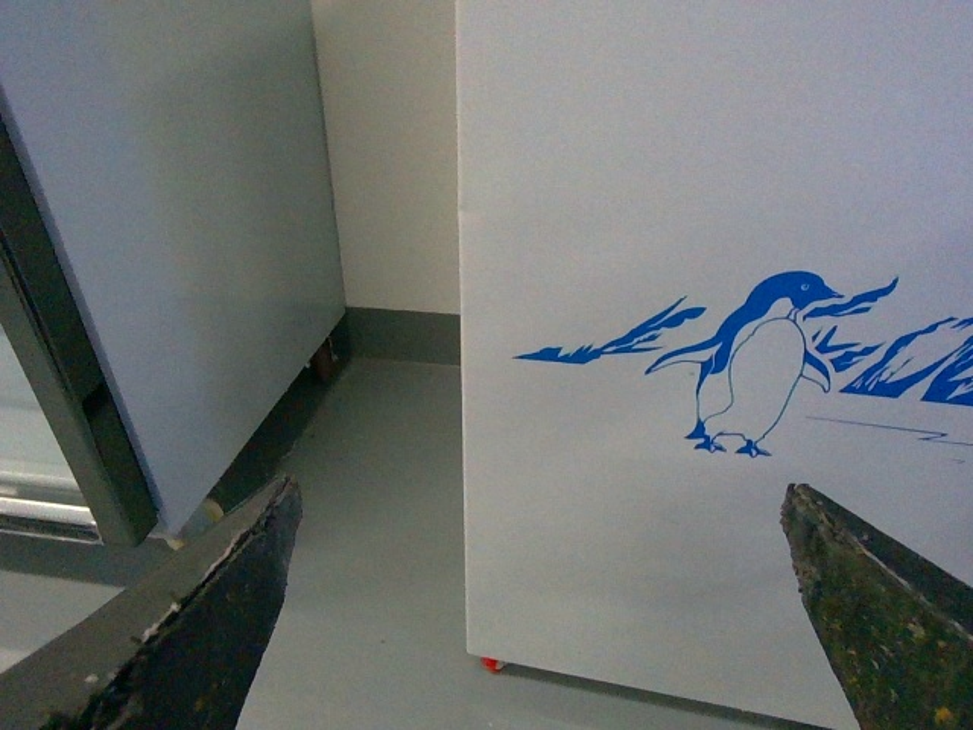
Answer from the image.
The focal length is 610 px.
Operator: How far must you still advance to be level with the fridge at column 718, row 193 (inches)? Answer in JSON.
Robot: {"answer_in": 9.5}
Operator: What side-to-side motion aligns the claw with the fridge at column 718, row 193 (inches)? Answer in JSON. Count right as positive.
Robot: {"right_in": 4.4}
